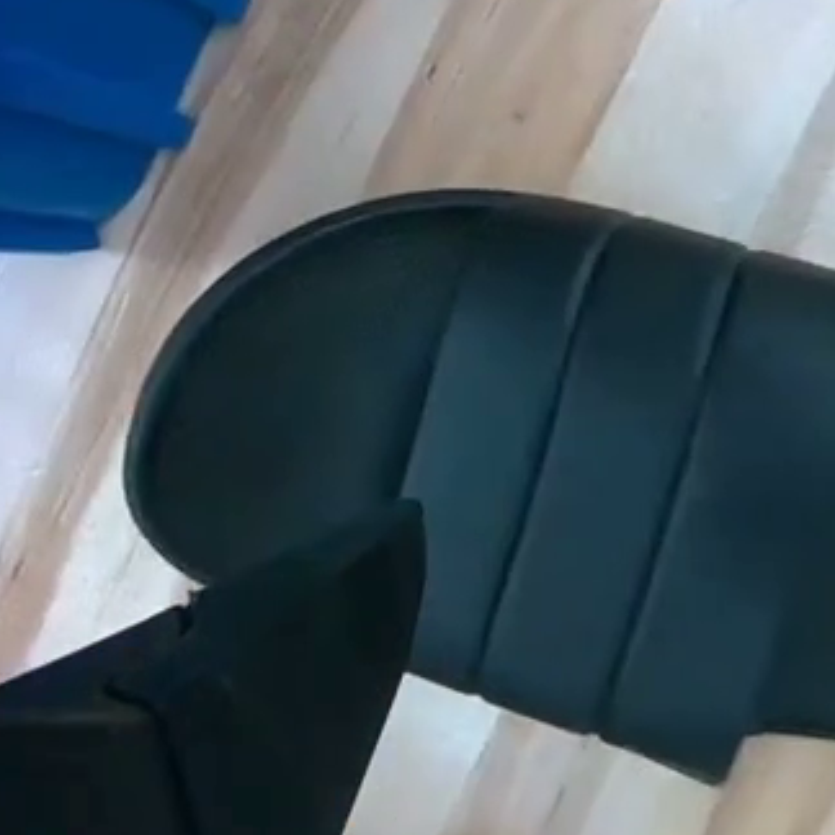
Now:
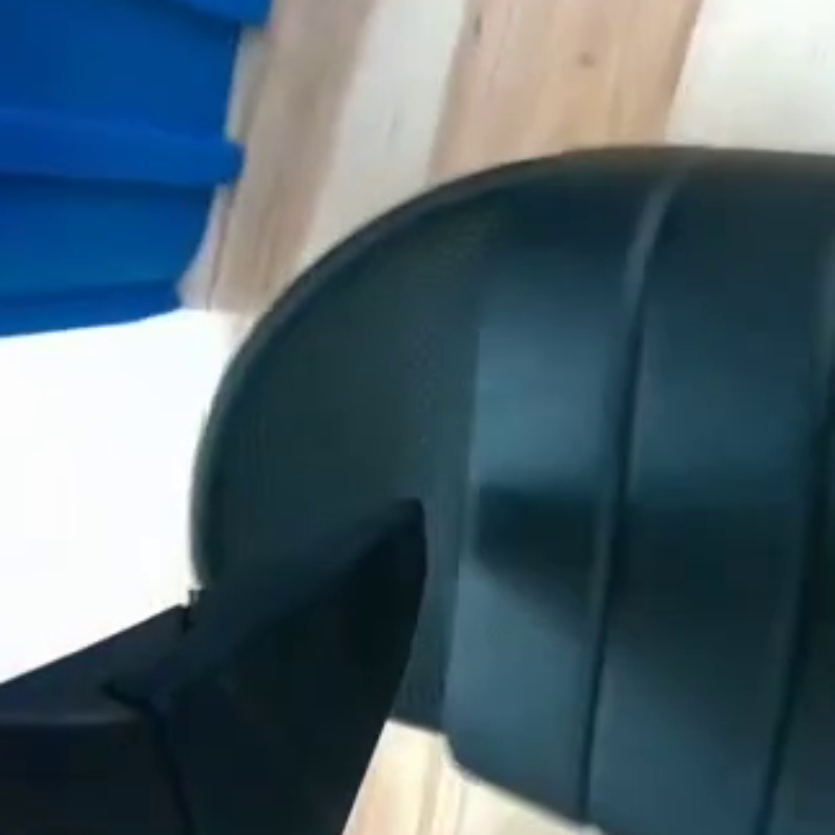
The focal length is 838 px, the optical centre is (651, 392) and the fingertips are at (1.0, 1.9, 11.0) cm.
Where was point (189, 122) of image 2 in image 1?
[151, 89]
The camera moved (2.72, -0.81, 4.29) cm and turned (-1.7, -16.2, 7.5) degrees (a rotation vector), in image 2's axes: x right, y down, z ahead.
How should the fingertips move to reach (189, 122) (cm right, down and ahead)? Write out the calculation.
In image 1: (151, 89)
Lens distortion: small
Corrected for the turn = (151, 89) rotated by (1.7, 16.2, -7.5) degrees = (397, 145)
Disparity in x = 397 - 189 = 208 px
Pixels from centre = 397 - 651 = -254 px
Depth = (focal length * move right - pixels from centre * move ahead) / disparity = (838 * 2.72 - (-254) * 4.29) / 208 = (2279.36 - (-1089.66)) / 208 = 3369.02 / 208 = 16.2 cm
Right of the camera = (x - centre x) * depth / focal length = (189 - 651) * 16.2 / 838 = -8.9 cm
Down from the camera = (y - centre y) * depth / focal length = (122 - 392) * 16.2 / 838 = -5.2 cm
Offset = (right, down, depth) - fingertips = (-8.9, -5.2, 16.2) - (1.0, 1.9, 11.0) = (-9.9, -7.1, 5.2) cm
Would the fingertips close on that exact spot? no
